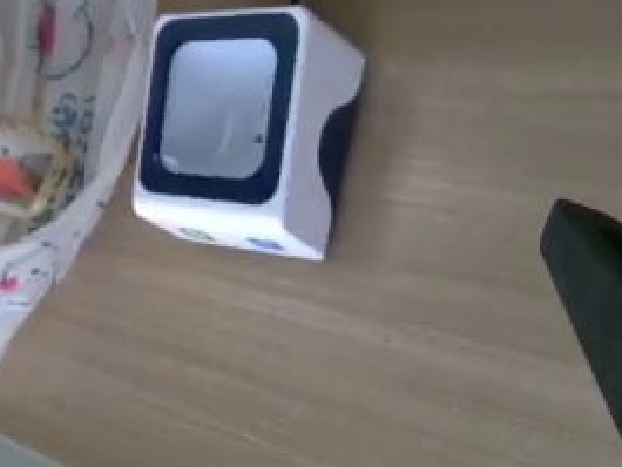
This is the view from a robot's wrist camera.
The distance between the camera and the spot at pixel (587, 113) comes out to 36.8 cm.
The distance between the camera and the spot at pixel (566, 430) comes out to 34.2 cm.
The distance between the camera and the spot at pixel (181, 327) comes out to 43.9 cm.
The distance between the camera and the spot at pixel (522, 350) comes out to 35.6 cm.
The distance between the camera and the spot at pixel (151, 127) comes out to 39.8 cm.
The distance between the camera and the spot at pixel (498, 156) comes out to 38.0 cm.
